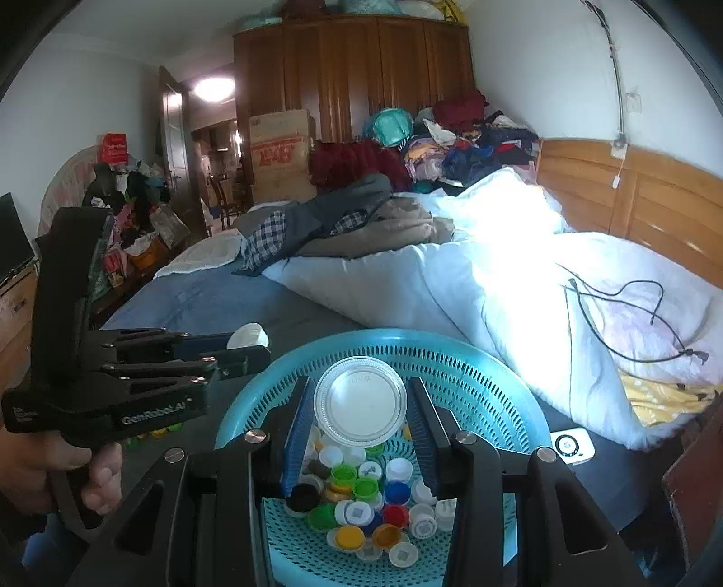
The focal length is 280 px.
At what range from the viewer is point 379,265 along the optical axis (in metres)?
0.727

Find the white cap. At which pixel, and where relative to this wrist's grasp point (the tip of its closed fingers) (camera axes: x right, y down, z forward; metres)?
(247, 337), offset (-0.080, -0.018, 0.063)

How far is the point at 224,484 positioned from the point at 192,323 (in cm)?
72.1

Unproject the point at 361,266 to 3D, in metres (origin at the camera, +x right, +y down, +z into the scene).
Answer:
(0.015, -0.123, 0.745)

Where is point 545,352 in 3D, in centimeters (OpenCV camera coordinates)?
(30.5, 6.5, 37.0)

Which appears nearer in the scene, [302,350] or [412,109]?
[302,350]

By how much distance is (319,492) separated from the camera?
27.1 cm

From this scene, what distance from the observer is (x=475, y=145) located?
52.66 inches

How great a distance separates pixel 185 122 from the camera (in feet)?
6.280

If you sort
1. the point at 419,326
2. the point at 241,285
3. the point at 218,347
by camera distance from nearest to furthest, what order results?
the point at 218,347 < the point at 419,326 < the point at 241,285

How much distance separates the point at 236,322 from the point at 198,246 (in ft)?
2.657

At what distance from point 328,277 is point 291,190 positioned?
3.800 feet

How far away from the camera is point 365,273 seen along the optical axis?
0.716m

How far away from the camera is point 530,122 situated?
1118mm

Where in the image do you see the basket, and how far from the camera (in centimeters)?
(475, 357), 34.5 centimeters

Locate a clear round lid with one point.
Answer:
(360, 407)

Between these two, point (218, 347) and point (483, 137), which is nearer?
point (218, 347)

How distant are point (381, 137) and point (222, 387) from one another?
1767 millimetres

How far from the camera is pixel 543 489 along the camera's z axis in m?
0.048

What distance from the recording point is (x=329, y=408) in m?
0.110
